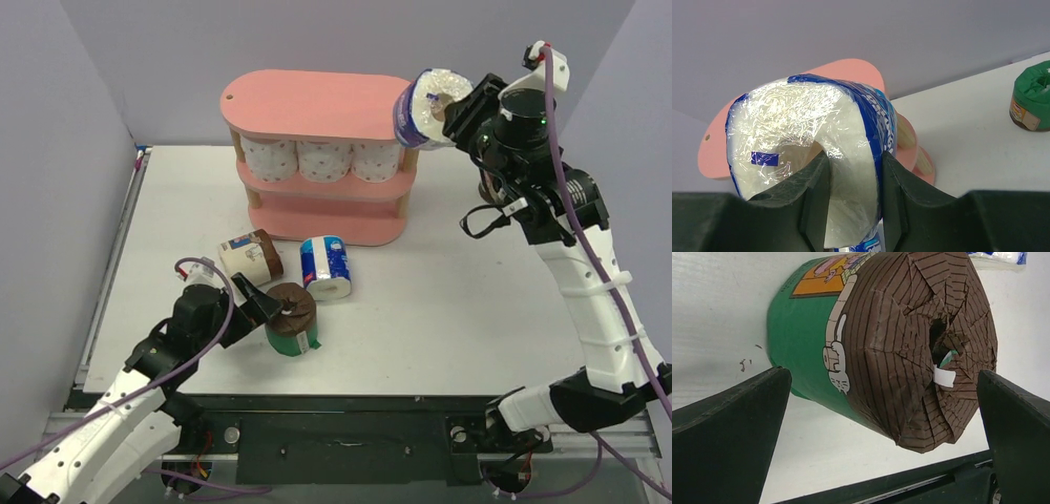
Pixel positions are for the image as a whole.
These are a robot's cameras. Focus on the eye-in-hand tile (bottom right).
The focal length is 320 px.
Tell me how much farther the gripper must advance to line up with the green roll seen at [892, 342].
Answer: approximately 1.0 cm
